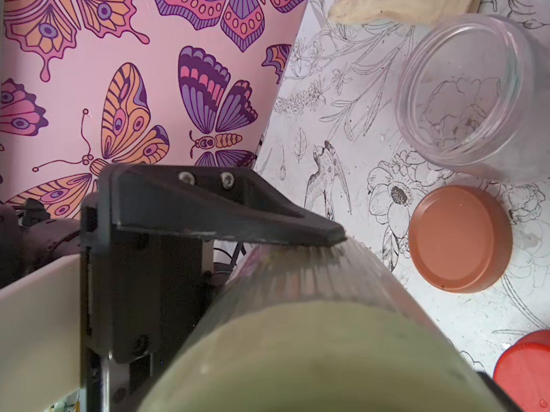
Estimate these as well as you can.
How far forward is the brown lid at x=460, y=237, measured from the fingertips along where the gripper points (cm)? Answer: About 17.4 cm, forward only.
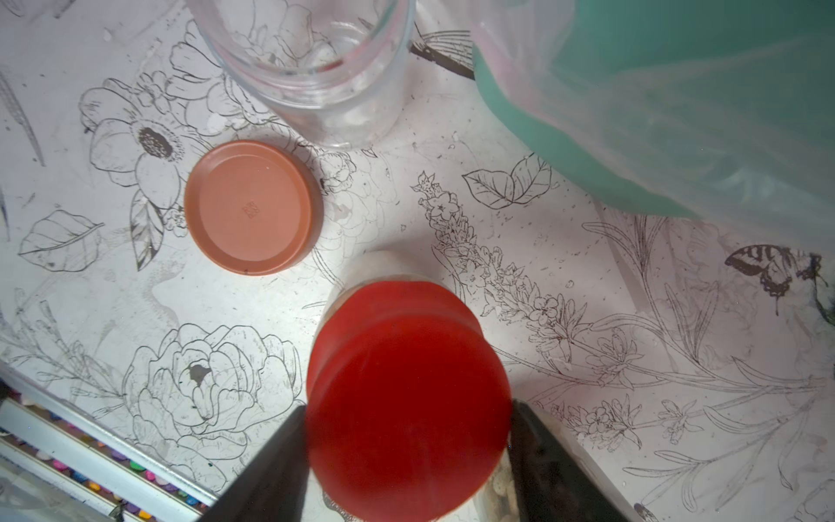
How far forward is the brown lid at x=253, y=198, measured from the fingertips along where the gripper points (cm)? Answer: About 12.0 cm, forward only.
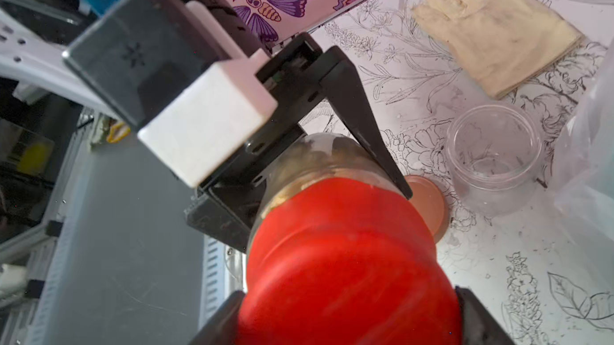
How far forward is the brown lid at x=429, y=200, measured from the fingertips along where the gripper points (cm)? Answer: About 22.6 cm, forward only.
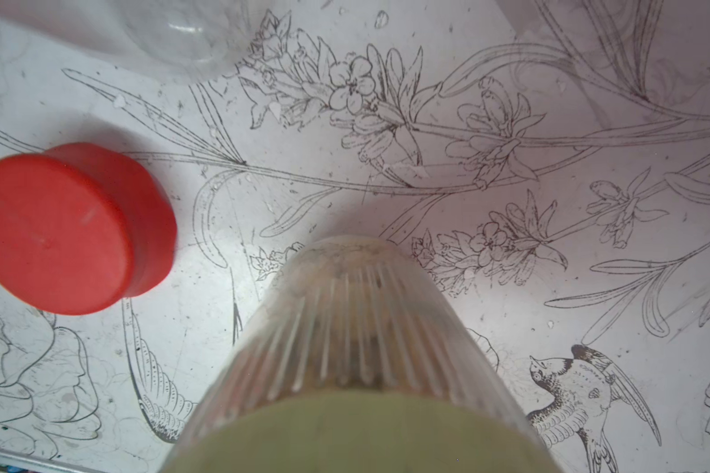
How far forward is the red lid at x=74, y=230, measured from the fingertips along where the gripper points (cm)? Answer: About 5.2 cm, forward only.
